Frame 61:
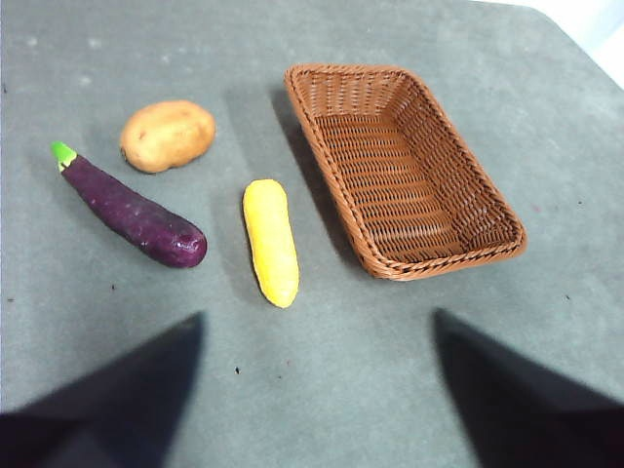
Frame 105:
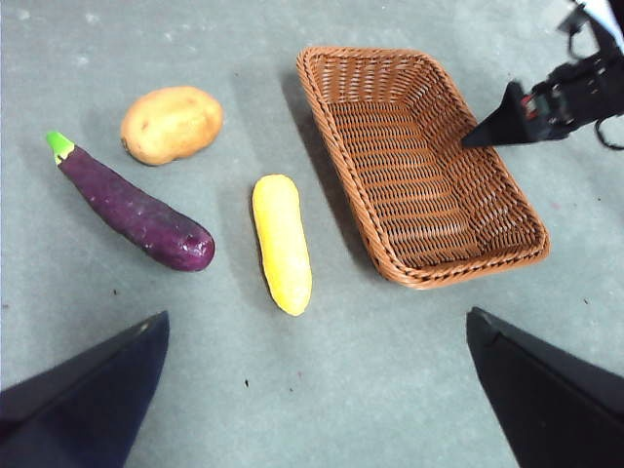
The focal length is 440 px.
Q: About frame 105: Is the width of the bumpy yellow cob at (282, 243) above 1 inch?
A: Yes.
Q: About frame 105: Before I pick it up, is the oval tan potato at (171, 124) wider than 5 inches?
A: No.
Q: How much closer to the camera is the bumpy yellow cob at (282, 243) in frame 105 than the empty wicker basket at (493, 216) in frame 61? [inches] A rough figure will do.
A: 4
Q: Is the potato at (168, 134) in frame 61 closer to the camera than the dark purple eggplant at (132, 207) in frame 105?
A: No.
